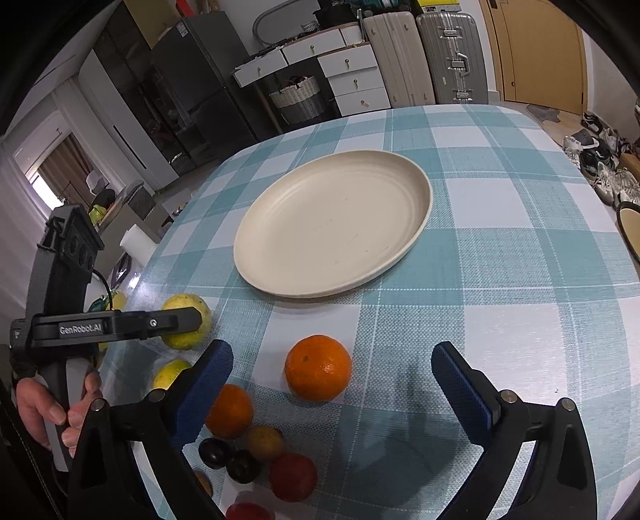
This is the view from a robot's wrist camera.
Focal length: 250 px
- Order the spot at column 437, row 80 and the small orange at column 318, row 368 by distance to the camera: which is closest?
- The small orange at column 318, row 368.
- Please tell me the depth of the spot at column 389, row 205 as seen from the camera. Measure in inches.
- ~8.6 in.
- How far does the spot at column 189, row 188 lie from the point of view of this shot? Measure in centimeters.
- ~196.2 cm.
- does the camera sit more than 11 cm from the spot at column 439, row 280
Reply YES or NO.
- YES.
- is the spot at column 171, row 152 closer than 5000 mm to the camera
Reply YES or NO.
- YES.
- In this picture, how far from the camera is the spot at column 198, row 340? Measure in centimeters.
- ~17.4 cm.
